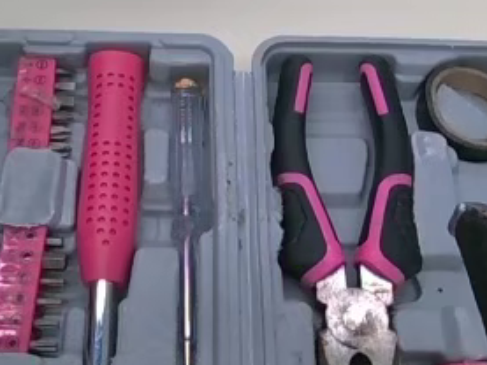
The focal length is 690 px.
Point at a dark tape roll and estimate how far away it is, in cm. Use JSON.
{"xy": [463, 78], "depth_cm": 28.2}
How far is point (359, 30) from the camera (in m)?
0.312
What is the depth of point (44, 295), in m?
0.239
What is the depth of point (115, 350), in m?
0.226
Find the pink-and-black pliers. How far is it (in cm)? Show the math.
Pixel: (357, 343)
Opposite edges: (279, 261), (419, 249)
Span in pixels = √((419 − 279)² + (261 − 249)²) = 141 px
Actual span ≈ 4.8 cm
Depth = focal length × actual span ÷ span in pixels = 690 × 4.8 ÷ 141 = 23.5 cm
